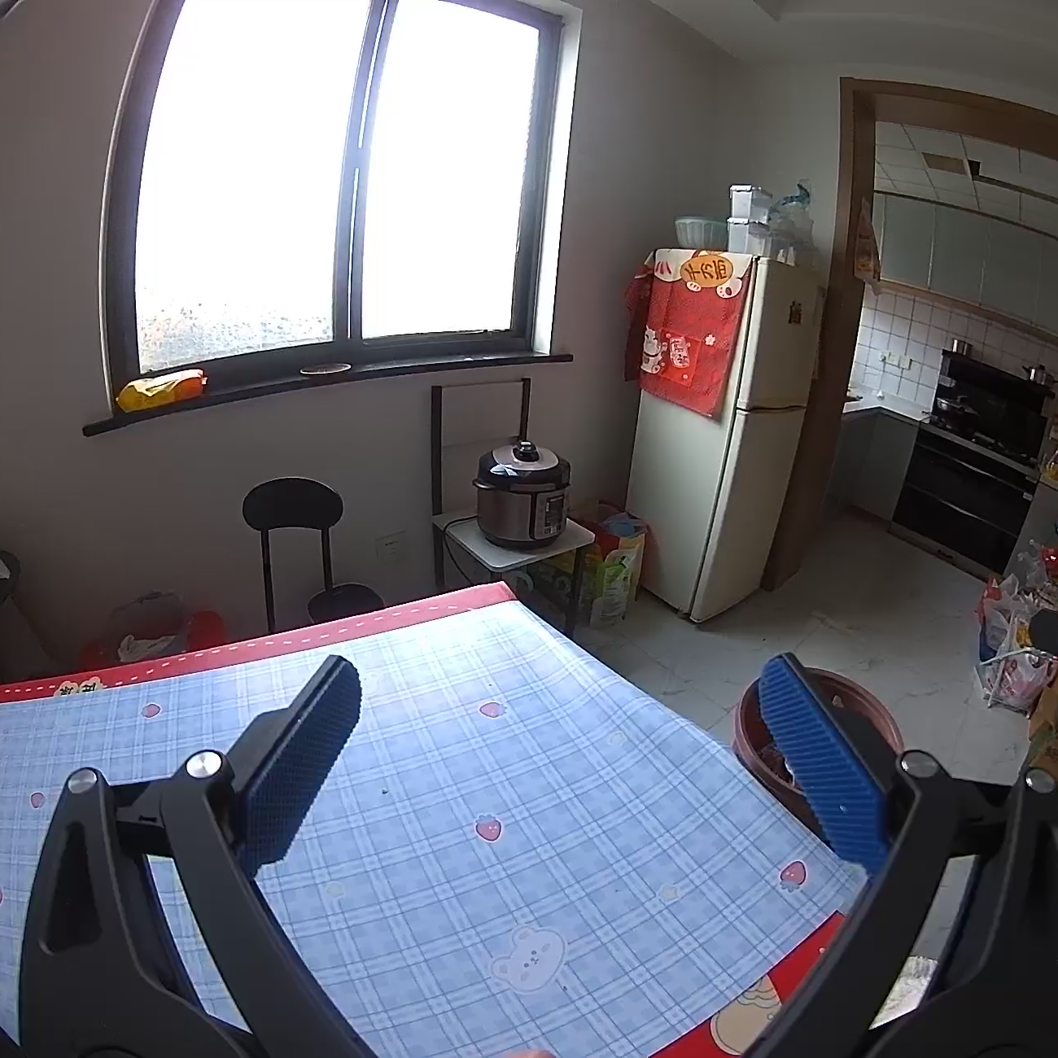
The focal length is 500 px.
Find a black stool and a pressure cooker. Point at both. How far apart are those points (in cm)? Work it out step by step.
Black stool: pixel (292, 505), depth ~ 99.5 cm
Pressure cooker: pixel (522, 495), depth ~ 137.5 cm
Gap in the image plane ~ 48.7 cm
Depth gap = 137.5 - 99.5 = 38.0 cm
Straight-line distance = sqrt(gap in the image plane**2 + depth gap**2) = sqrt(48.7**2 + 38.0**2) = 61.8 cm
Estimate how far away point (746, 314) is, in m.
1.413
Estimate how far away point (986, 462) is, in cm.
223.5
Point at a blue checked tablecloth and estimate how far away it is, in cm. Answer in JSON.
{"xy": [431, 814], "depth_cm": 41.4}
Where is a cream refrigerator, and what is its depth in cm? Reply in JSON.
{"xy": [740, 439], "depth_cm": 155.3}
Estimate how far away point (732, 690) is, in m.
1.585
